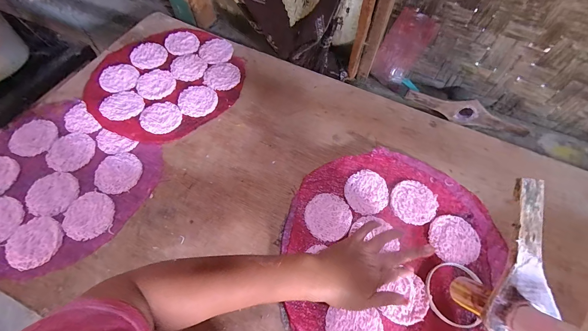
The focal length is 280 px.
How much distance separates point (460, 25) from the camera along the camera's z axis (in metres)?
0.61

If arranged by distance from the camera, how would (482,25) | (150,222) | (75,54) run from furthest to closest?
(75,54), (482,25), (150,222)

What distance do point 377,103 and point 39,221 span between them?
68.4 centimetres

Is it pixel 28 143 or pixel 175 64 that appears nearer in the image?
pixel 28 143

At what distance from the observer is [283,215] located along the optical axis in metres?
0.50

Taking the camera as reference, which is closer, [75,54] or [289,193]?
[289,193]

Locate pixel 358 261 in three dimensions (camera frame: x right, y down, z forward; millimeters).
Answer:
(88, 131, 377)

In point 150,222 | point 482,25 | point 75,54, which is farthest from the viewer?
point 75,54

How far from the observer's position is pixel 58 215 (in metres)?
0.48

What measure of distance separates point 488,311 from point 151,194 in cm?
51.5

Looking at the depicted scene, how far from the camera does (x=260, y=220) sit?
19.41 inches

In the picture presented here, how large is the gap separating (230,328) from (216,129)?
14.37 inches

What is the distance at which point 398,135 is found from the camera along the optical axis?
58.7cm

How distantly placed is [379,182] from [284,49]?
1.275 ft

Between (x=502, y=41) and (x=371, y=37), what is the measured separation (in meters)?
0.28

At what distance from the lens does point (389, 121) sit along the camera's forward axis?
60.4 cm

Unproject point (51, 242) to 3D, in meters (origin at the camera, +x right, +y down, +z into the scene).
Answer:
(-0.395, 0.125, 0.448)

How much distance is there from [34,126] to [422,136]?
791 millimetres

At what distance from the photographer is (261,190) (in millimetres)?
522

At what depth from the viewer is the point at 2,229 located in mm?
452

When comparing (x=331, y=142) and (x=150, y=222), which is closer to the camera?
(x=150, y=222)

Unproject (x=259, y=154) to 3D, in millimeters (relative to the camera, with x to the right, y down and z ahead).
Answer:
(-69, -22, 555)

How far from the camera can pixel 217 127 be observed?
57.9 cm
